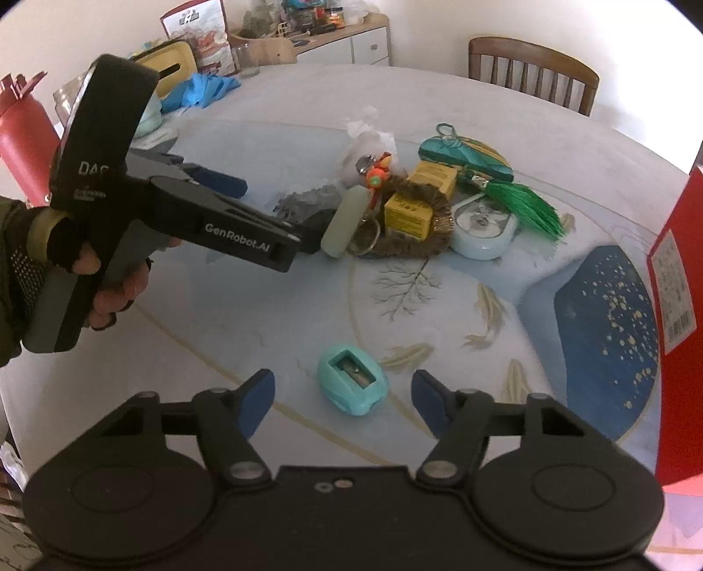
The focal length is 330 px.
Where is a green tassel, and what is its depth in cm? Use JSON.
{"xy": [538, 215], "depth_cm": 22.6}
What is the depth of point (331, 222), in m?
0.217
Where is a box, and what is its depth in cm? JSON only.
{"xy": [411, 217], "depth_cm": 20.7}
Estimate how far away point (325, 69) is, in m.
0.539
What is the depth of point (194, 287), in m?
0.229
